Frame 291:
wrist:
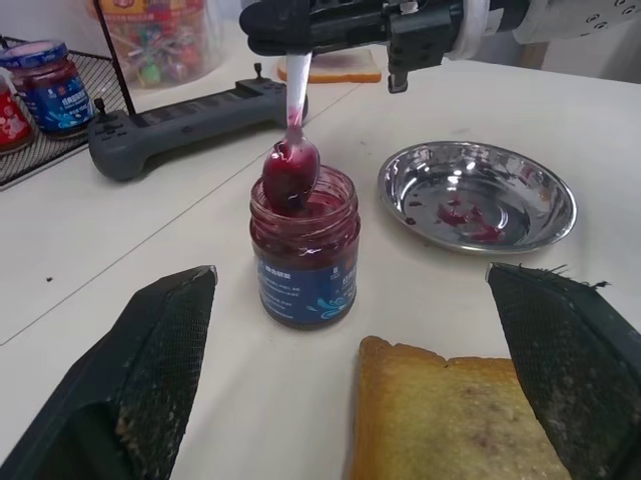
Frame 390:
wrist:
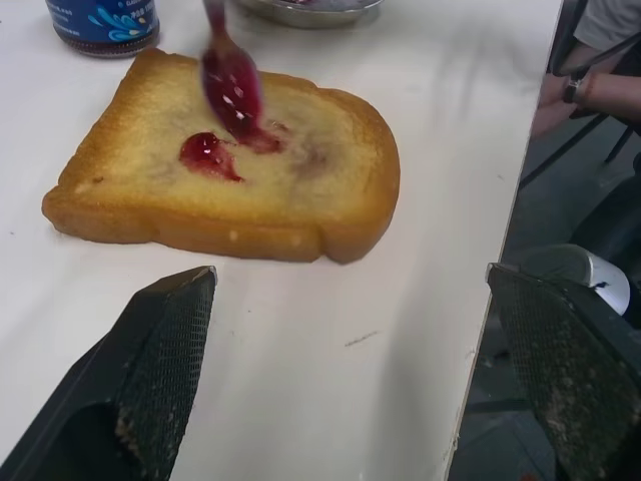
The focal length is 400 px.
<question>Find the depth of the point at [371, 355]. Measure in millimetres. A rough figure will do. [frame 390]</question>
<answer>Depth: 149 millimetres.</answer>
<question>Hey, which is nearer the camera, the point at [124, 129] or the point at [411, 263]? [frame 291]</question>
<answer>The point at [411, 263] sits closer.</answer>
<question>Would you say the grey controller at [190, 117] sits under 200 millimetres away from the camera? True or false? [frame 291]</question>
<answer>False</answer>
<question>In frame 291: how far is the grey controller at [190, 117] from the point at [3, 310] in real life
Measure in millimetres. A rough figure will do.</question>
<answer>~215 millimetres</answer>
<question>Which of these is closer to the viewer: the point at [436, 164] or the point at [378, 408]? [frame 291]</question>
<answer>Pretty sure it's the point at [378, 408].</answer>
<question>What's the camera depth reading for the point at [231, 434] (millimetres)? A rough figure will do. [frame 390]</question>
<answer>It's 125 millimetres away.</answer>
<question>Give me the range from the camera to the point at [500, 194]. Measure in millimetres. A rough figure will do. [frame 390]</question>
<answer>It's about 213 millimetres away.</answer>
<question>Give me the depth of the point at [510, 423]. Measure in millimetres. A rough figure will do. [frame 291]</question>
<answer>Looks like 167 millimetres.</answer>
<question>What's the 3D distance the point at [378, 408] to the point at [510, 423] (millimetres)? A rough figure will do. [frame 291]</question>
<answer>Straight line: 55 millimetres.</answer>
